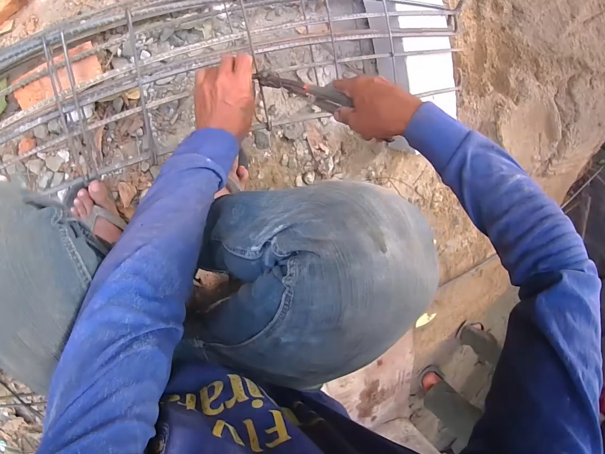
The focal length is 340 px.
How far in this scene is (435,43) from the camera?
2.187ft

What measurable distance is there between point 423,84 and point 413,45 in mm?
96

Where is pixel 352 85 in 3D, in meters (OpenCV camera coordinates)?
(0.067, -0.171, 0.383)

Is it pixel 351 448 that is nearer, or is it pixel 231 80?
pixel 351 448

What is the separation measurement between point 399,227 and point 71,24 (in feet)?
1.848

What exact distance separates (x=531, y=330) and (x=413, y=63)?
615 millimetres

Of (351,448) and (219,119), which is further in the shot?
(219,119)

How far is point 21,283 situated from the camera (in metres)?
0.164

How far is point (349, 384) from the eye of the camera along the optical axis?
94.5cm

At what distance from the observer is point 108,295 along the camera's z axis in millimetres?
230

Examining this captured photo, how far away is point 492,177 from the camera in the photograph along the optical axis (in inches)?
11.29

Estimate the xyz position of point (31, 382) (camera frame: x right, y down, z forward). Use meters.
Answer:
(-0.221, 0.138, 0.190)

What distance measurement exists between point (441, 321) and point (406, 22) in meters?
0.933

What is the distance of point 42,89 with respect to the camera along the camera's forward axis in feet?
1.271

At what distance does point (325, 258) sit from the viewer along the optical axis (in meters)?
0.221

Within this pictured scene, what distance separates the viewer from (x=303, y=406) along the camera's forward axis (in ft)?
1.060

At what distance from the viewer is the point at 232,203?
1.450 feet

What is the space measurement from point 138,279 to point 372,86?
12.60 inches

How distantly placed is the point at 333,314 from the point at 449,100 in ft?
2.441

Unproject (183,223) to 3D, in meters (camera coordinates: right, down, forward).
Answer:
(-0.118, -0.004, 0.317)
